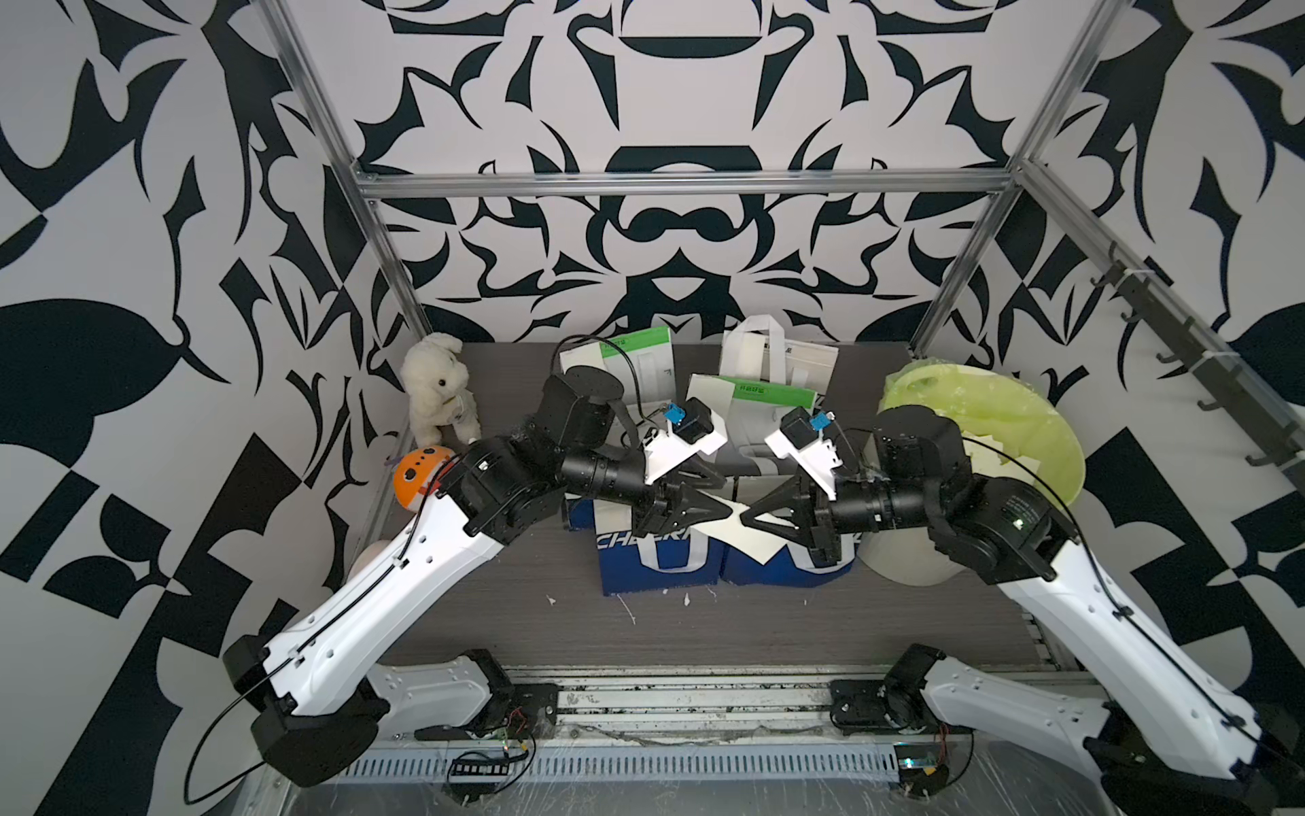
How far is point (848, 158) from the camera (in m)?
0.95
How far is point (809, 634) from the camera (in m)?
0.83
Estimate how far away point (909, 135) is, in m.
0.91
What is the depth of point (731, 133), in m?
0.91
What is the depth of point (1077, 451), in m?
0.70
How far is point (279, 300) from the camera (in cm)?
78.3
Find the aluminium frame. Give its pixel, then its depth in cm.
(1002, 179), 95.9 cm
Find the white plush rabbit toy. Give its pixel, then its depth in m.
(437, 378), 0.929 m
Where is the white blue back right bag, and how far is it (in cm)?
(754, 347), 89.4 cm
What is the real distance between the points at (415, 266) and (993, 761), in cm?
132.2
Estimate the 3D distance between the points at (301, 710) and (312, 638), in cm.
4.7
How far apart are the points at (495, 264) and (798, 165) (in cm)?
64.9
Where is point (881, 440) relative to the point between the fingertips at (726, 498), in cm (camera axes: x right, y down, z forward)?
13.0, -7.1, -9.0
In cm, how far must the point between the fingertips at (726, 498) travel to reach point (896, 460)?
17.8
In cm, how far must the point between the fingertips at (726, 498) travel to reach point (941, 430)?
22.3
